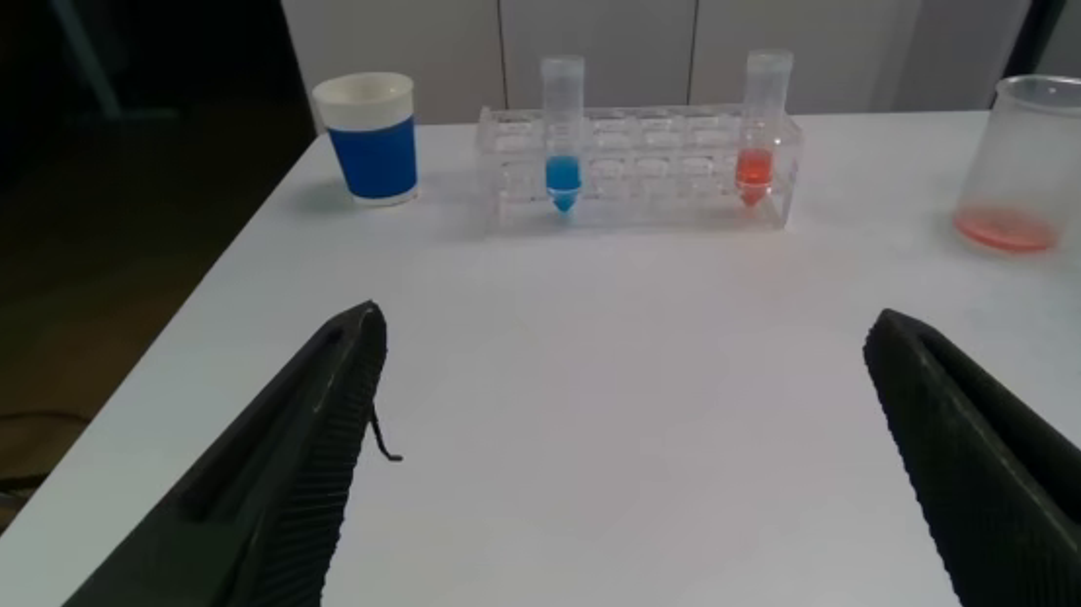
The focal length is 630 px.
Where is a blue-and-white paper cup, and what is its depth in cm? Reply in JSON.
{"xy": [363, 100], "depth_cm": 47.4}
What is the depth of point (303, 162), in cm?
60.6
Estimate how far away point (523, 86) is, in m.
1.362
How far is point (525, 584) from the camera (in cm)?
26.6
